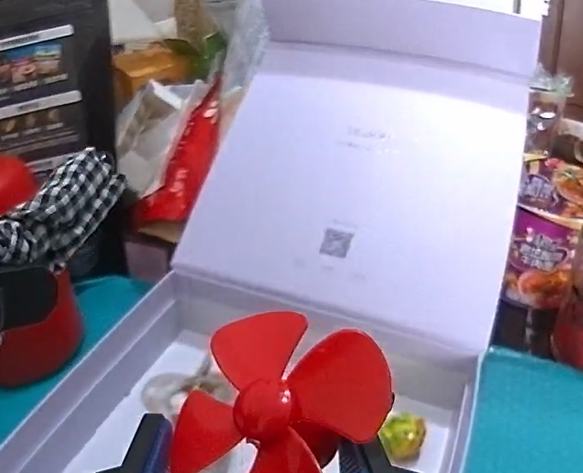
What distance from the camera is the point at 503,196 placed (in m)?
0.323

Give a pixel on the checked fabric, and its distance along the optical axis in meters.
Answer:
(54, 217), 0.145 meters

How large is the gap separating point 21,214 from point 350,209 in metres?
0.234

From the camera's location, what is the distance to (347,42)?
40.1 cm

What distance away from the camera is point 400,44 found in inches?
15.14

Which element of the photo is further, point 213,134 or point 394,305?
point 213,134

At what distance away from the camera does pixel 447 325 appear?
29.7cm

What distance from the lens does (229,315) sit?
0.353m

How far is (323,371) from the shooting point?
10.2 centimetres

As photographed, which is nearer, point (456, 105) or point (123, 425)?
point (123, 425)

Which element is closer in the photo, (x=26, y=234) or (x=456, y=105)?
(x=26, y=234)

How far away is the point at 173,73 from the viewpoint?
0.579m

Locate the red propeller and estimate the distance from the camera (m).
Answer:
[281, 416], 0.099 m

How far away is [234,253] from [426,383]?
0.510 feet

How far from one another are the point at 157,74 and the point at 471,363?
1.517ft

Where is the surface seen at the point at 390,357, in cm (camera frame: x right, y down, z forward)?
(6.3, 7.6, 31.3)

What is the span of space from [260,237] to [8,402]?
0.222 m

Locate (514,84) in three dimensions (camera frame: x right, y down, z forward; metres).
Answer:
(0.173, -0.121, 0.358)

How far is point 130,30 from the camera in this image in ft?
1.708
